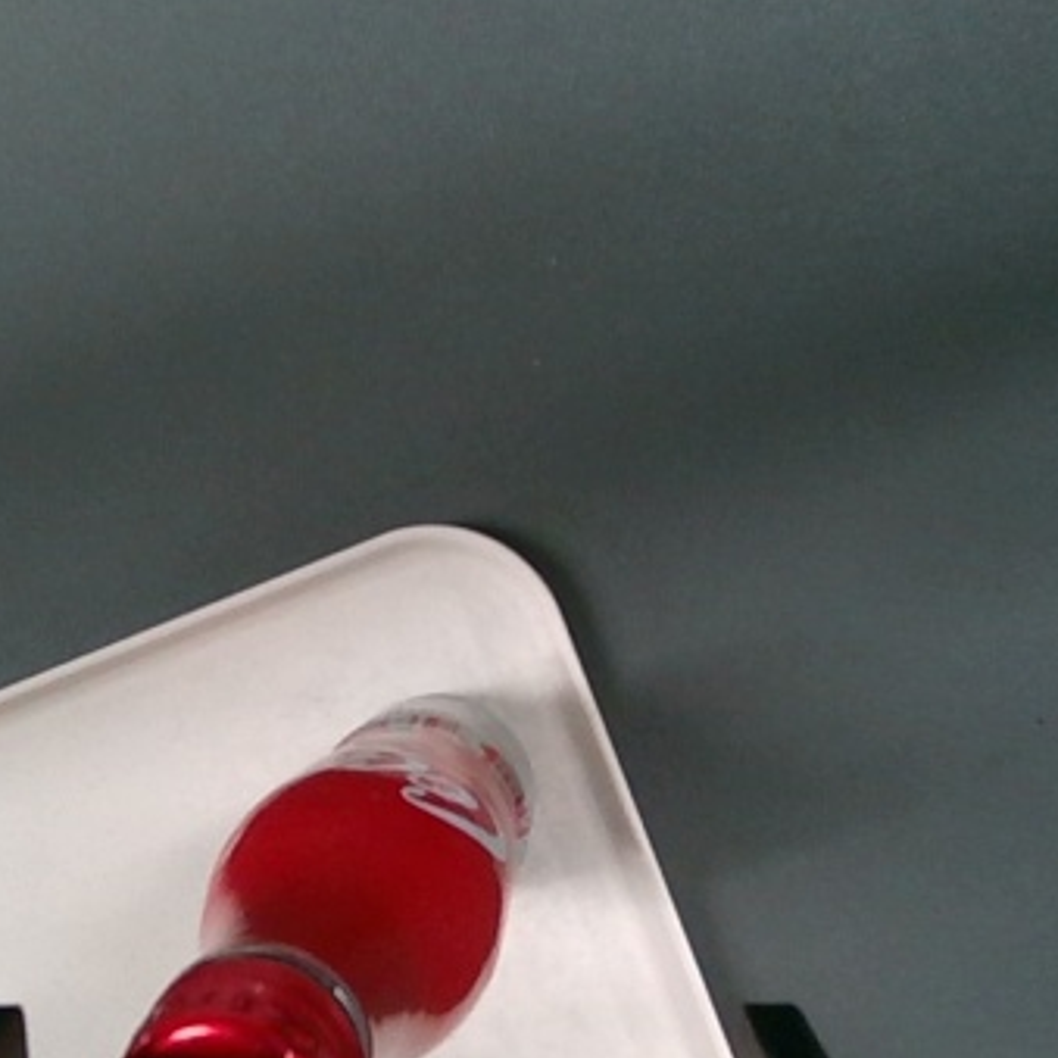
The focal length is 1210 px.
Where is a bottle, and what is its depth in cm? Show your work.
Position in the image: (357, 894)
Endpoints: (215, 870), (429, 1047)
Span in the image = sqrt((429 - 215)^2 + (1047 - 870)^2) = 278 px
Physical span: about 4.7 cm
Distance from the camera = focal length * physical span / span in the image = 1210 * 4.7 / 278 = 20.5 cm
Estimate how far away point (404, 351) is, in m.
0.311
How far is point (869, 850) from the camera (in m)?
0.304
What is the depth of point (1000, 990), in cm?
30.2
